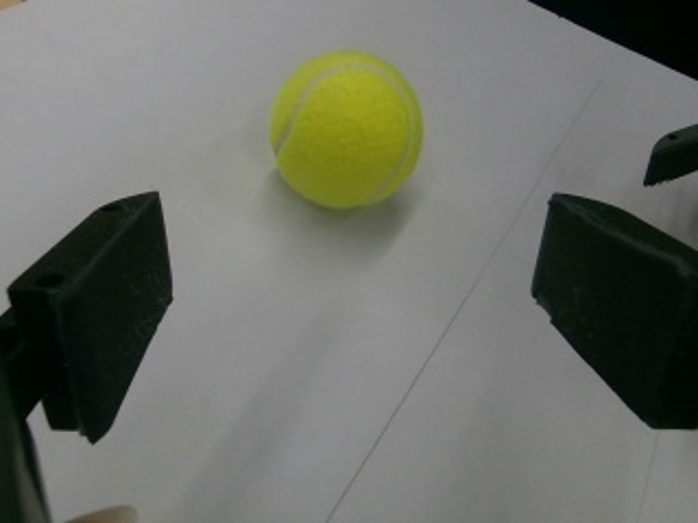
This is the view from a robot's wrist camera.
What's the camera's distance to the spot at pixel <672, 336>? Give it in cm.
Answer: Its depth is about 7.4 centimeters.
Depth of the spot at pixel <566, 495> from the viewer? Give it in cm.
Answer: Approximately 17.6 centimeters.
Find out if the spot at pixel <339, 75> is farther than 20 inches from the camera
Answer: no
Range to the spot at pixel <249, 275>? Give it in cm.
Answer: Approximately 19.7 centimeters.
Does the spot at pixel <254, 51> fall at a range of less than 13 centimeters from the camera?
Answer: no
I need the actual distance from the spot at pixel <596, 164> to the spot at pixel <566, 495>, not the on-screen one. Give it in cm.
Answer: I'd say 19.4 centimeters.
